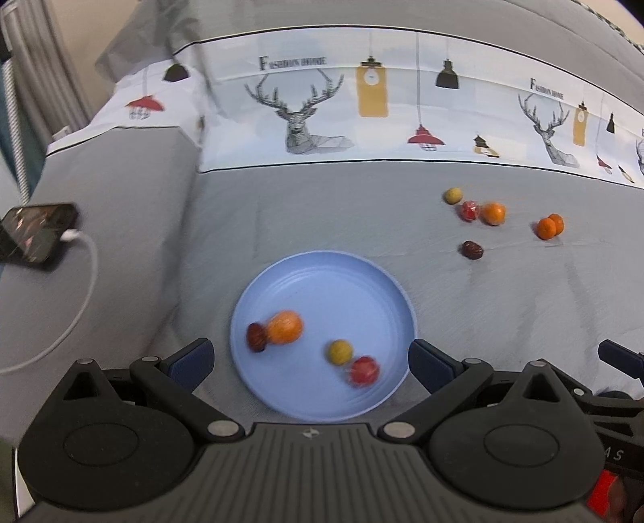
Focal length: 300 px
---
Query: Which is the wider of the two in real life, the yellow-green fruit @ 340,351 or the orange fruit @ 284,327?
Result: The orange fruit.
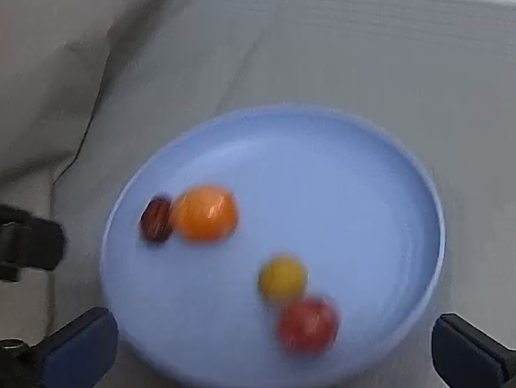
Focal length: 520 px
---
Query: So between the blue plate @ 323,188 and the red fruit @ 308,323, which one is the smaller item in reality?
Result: The red fruit.
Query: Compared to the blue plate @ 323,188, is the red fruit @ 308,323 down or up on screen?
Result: Down.
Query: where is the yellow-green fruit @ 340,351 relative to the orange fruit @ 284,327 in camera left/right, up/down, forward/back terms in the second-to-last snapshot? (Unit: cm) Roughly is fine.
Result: Right 6cm, down 2cm, back 1cm.
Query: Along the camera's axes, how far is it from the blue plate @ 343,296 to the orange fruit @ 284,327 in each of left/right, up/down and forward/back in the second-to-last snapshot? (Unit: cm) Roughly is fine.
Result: Left 6cm, down 3cm, back 4cm.
